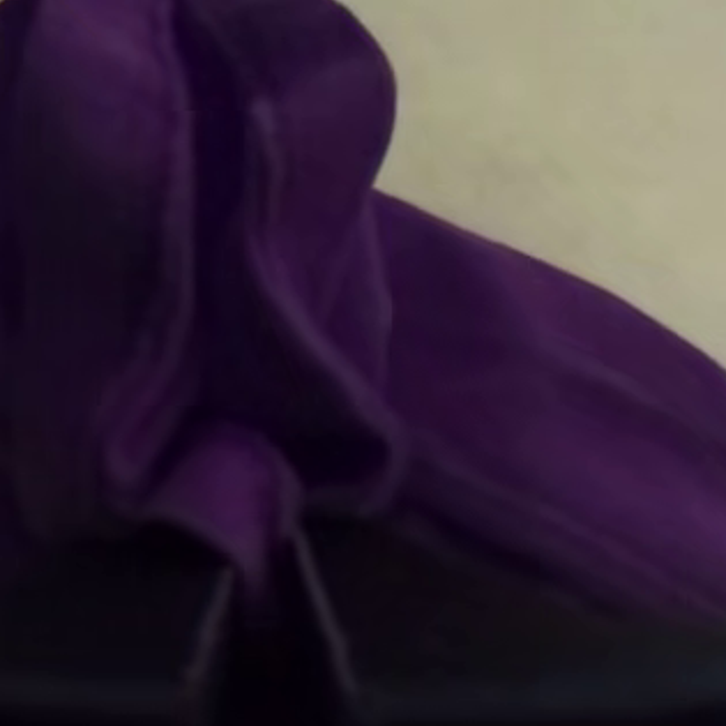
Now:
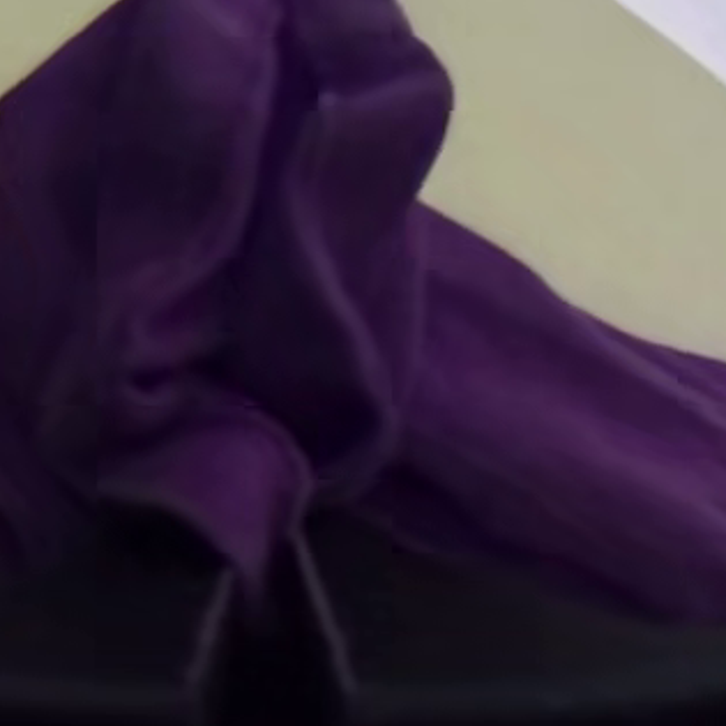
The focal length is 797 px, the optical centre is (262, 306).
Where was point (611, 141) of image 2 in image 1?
[707, 116]
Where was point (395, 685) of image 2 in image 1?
on the gripper
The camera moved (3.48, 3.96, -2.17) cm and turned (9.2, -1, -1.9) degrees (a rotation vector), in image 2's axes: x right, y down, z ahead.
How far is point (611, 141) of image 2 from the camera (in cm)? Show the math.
Same point in image 1: (707, 116)
Lens distortion: too large to triangulate
Estimated depth ~ 27.6 cm
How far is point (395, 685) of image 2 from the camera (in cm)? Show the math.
Same point in image 1: it moves with the camera, so can't triangulate
Estimated depth ~ 4.2 cm
